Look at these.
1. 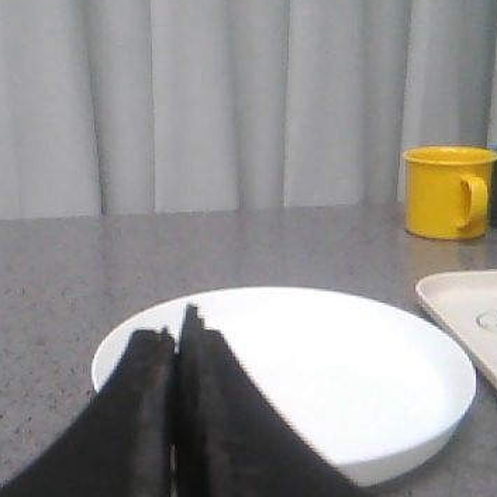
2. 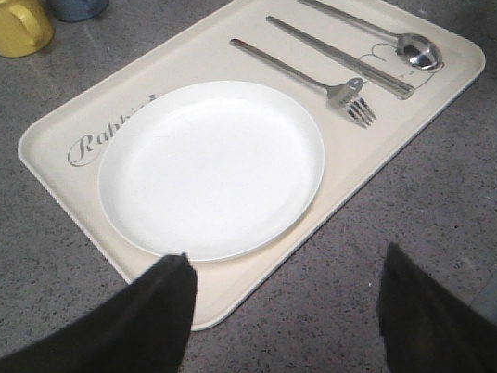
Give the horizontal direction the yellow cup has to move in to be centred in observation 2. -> Right.
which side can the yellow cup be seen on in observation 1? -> Right.
